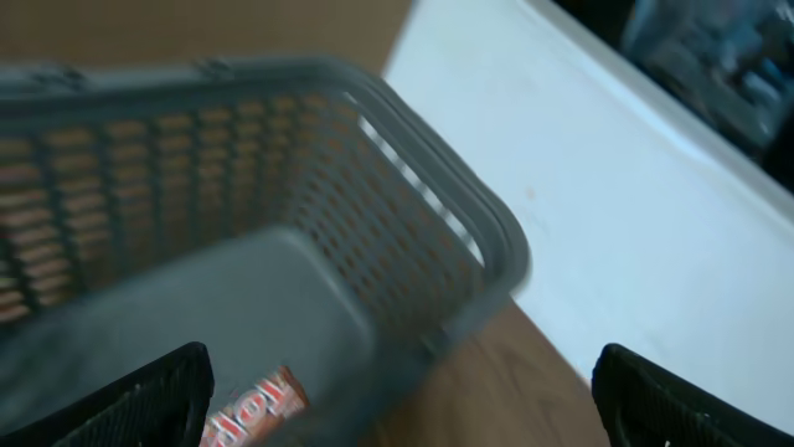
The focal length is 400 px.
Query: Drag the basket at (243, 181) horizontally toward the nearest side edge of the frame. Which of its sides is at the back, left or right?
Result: Right.
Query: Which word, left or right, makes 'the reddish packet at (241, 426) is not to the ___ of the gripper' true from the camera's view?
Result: Right.
